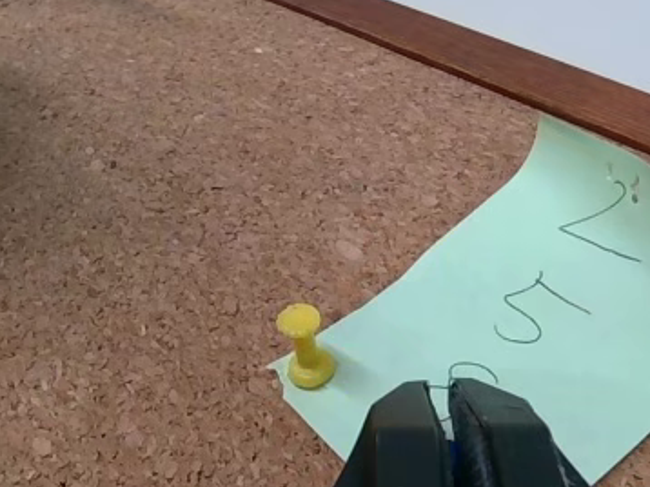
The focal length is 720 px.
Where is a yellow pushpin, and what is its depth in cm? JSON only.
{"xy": [307, 347], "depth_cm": 11.2}
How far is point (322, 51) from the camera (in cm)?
18.8
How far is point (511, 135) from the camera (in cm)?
15.9
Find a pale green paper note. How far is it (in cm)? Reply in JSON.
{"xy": [596, 313], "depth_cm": 12.2}
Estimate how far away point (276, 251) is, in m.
0.139
